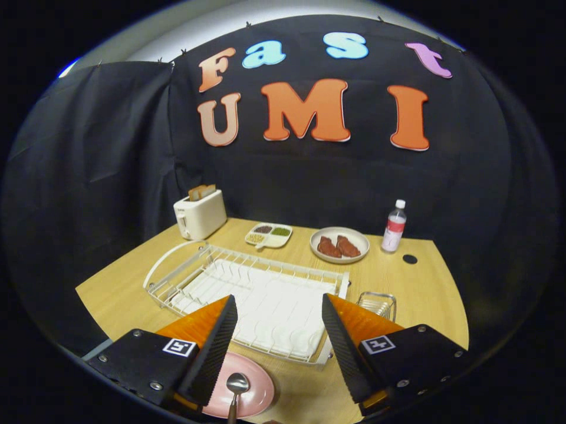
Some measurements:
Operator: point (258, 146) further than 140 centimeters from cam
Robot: No
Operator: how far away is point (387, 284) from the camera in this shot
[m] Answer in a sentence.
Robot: The distance from the camera to point (387, 284) is 0.398 meters.
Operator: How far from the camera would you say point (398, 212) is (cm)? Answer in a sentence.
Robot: Point (398, 212) is at a depth of 48.7 centimeters.
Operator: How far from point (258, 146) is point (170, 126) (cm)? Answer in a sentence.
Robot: Taking depth into account, point (170, 126) and point (258, 146) are 58.0 centimeters apart.
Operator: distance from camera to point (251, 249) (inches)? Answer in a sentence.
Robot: Relative to the camera, point (251, 249) sits at a depth of 23.0 inches.
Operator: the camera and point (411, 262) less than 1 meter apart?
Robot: Yes
